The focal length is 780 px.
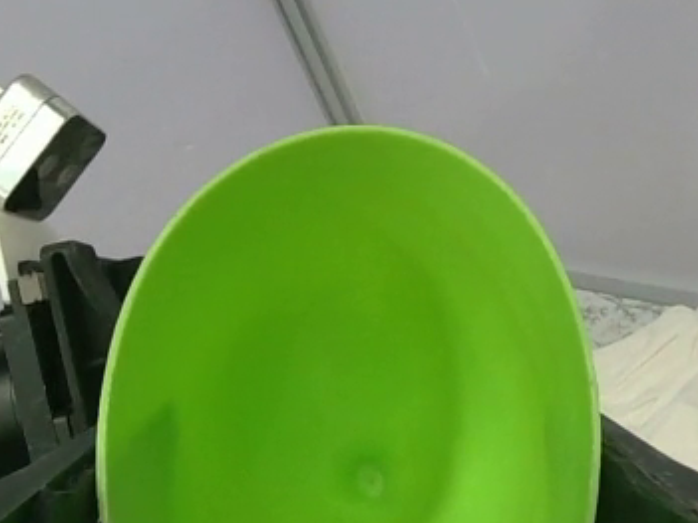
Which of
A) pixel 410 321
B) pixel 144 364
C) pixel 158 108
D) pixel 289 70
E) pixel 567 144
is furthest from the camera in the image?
pixel 289 70

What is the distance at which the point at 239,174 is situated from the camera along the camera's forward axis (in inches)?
4.80

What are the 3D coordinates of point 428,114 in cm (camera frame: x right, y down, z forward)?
(8.8, -16.2, 87.5)

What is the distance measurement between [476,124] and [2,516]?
78.9cm

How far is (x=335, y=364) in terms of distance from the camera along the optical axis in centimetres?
15.2

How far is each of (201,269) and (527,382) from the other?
5.9 centimetres

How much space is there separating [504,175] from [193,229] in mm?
766

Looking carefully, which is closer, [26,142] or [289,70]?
[26,142]

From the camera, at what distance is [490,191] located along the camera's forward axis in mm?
122

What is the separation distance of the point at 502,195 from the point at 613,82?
621 mm

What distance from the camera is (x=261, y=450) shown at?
0.142 m

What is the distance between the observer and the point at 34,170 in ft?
0.822

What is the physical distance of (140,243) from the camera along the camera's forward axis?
0.831 meters

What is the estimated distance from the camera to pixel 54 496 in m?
0.099

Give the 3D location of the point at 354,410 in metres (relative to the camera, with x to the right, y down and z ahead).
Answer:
(0.001, 0.029, 0.152)

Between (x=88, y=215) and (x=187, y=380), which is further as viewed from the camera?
(x=88, y=215)

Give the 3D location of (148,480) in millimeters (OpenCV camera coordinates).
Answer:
(-31, 34, 118)

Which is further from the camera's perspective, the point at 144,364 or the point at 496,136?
the point at 496,136

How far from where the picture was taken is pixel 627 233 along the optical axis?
2.590 feet

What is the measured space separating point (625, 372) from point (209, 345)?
58.8 cm

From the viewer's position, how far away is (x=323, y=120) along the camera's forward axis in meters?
0.963

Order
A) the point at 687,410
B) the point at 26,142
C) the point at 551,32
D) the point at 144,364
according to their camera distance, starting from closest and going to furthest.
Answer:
1. the point at 144,364
2. the point at 26,142
3. the point at 687,410
4. the point at 551,32

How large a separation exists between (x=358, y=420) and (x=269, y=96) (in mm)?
795
